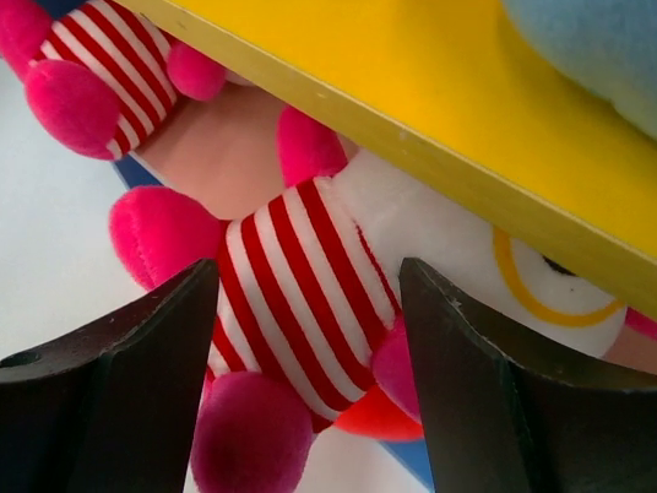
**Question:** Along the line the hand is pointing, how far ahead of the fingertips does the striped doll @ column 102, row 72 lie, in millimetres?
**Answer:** 129

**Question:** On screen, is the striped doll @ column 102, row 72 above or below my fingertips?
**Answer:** above

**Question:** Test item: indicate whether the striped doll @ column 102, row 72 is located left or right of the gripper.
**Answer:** left

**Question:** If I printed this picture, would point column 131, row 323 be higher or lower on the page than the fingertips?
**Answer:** lower

